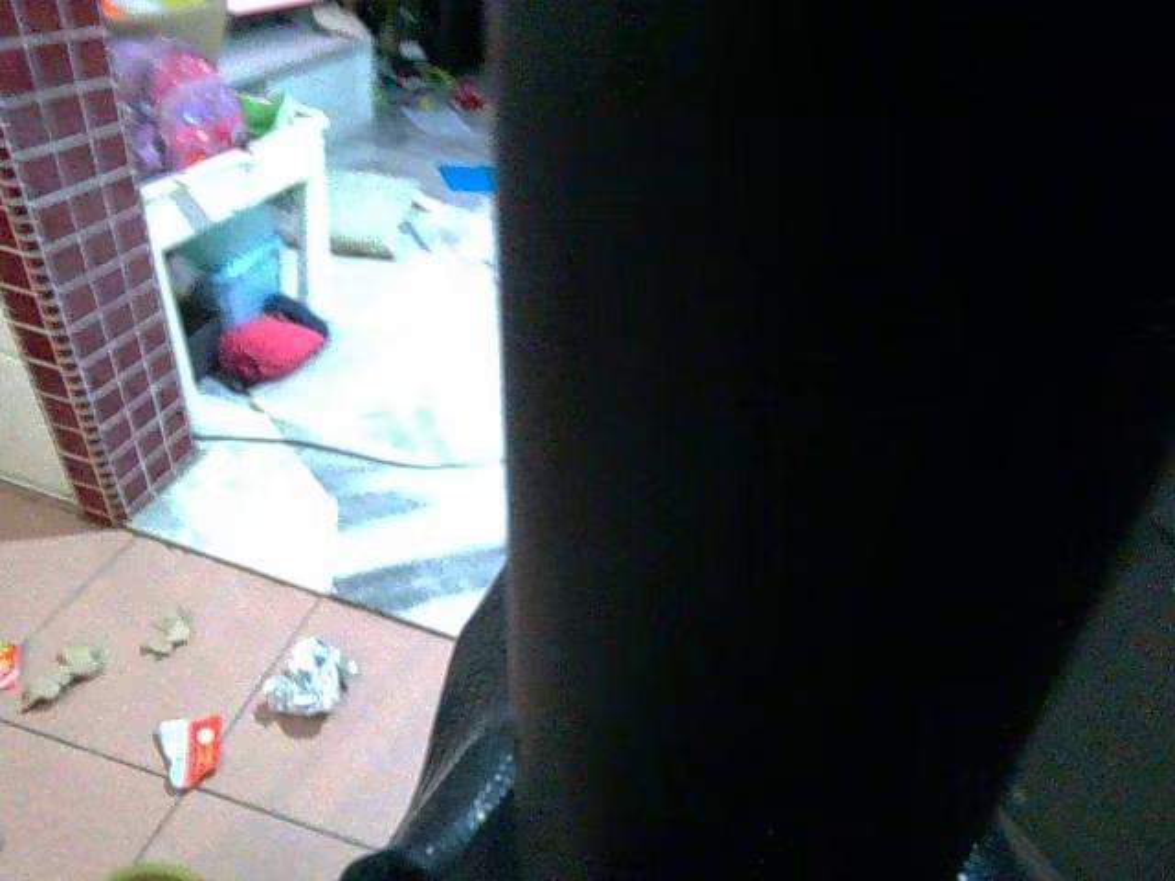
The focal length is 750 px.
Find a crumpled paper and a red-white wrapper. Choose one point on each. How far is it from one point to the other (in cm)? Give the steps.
Crumpled paper: pixel (303, 676), depth ≈ 90.3 cm
Red-white wrapper: pixel (188, 746), depth ≈ 84.7 cm
Offset across the image ≈ 12.7 cm
Depth offset = 90.3 − 84.7 = 5.6 cm
Total distance = √(offset across the image² + depth offset²) = √(12.7² + 5.6²) = 13.9 cm
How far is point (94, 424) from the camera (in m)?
0.968
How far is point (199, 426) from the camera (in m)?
1.261
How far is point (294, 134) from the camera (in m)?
1.290
